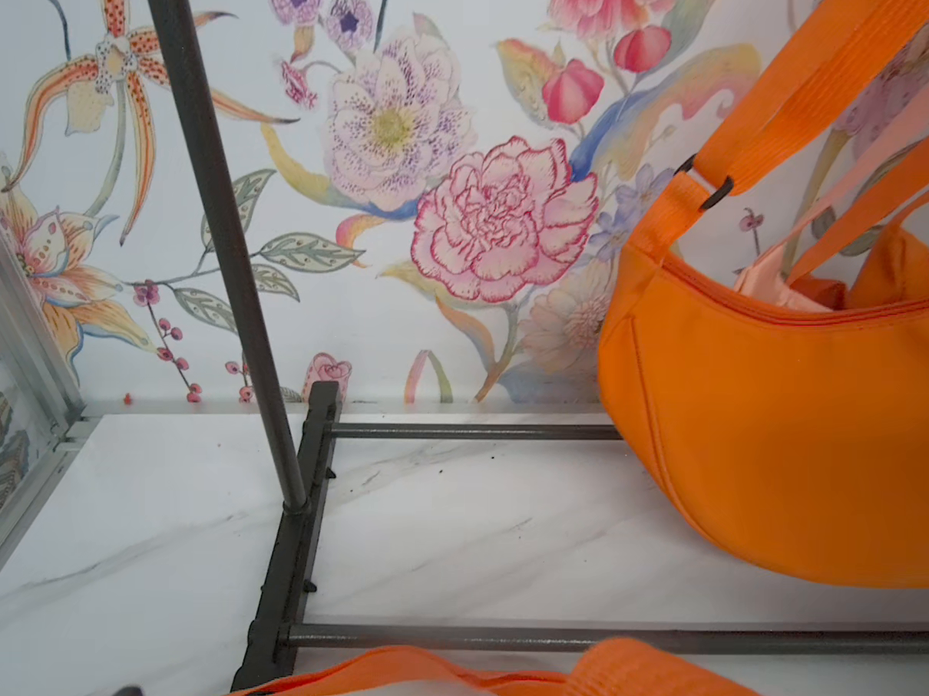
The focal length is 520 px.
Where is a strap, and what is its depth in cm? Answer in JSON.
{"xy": [872, 11], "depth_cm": 21.6}
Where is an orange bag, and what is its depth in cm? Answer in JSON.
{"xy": [903, 440], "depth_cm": 28.6}
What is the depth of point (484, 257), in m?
0.455
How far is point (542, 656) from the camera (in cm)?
32.2
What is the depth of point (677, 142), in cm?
40.3
